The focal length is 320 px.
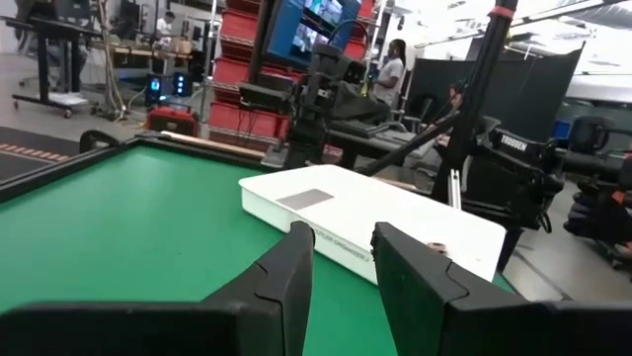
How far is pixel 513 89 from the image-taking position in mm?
1943

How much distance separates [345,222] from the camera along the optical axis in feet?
1.739

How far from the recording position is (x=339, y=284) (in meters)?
0.383

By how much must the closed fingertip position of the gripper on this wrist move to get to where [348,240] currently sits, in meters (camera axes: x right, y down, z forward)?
(0.028, 0.057, 0.302)

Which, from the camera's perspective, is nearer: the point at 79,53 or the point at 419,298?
the point at 419,298

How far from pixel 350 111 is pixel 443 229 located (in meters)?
0.274

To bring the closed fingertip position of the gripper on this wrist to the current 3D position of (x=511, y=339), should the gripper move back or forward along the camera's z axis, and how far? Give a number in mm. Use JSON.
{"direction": "back", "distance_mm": 64}

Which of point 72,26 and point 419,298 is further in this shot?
point 72,26

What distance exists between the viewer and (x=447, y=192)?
76.1cm

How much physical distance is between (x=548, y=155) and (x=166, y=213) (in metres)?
0.758

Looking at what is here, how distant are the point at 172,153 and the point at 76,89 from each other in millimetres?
4094

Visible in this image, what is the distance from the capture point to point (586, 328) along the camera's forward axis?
0.036 meters

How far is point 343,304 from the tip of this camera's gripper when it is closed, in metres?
0.267

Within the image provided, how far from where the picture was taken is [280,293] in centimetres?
6.0

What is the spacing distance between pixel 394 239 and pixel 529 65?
2.305 metres

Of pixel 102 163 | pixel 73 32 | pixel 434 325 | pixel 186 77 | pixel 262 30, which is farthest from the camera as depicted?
pixel 186 77

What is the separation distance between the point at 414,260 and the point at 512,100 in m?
2.241

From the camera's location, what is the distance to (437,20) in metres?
4.620

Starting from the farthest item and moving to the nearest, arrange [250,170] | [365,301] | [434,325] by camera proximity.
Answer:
[250,170]
[365,301]
[434,325]

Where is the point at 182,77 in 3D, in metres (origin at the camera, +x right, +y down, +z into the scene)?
(-1.810, -1.371, 4.222)

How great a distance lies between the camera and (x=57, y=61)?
11.921 ft

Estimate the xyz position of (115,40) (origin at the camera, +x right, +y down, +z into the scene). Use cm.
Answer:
(-243.0, -168.1, 377.6)

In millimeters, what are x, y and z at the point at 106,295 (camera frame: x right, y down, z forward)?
(-200, 107, 297)

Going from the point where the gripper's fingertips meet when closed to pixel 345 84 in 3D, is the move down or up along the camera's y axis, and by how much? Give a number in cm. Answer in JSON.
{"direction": "up", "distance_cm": 18.8}

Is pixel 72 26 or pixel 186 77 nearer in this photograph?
pixel 72 26

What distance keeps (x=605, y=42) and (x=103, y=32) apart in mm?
6226

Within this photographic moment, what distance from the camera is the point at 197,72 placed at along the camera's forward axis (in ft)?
14.549
